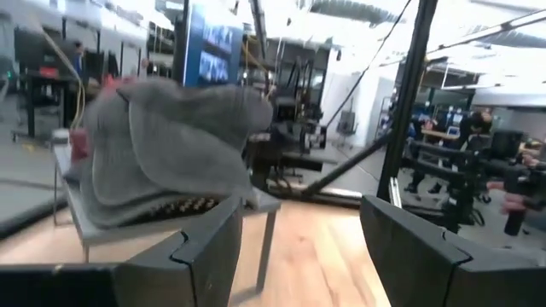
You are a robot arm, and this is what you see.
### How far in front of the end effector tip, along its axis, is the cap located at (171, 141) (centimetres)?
That'd be 15.2 cm.

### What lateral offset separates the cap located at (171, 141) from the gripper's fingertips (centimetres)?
From here, 10.8 cm left.

